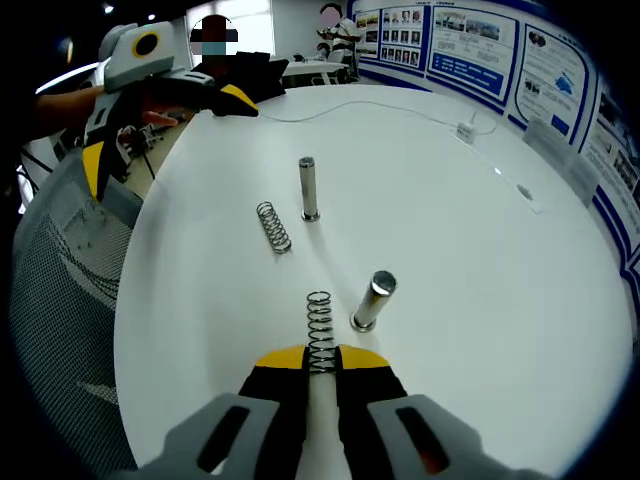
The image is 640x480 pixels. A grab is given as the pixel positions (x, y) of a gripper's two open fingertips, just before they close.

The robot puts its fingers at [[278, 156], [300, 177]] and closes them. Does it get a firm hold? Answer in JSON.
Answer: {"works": false, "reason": "misses"}

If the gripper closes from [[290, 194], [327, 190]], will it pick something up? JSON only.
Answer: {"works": true}

